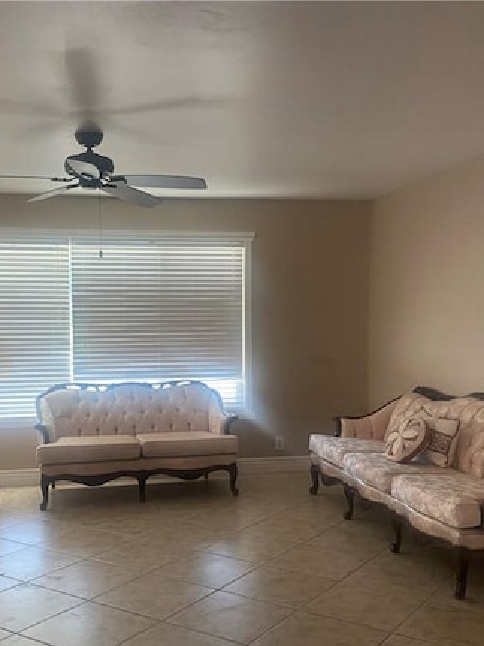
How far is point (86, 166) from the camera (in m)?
4.13
